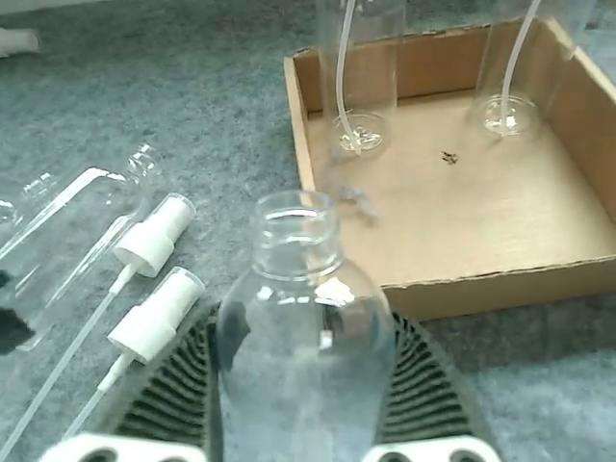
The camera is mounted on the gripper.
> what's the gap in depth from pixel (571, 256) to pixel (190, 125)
Around 78 mm, I think.
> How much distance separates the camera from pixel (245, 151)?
262 mm from the camera.
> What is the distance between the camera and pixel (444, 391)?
Close to 90 mm.
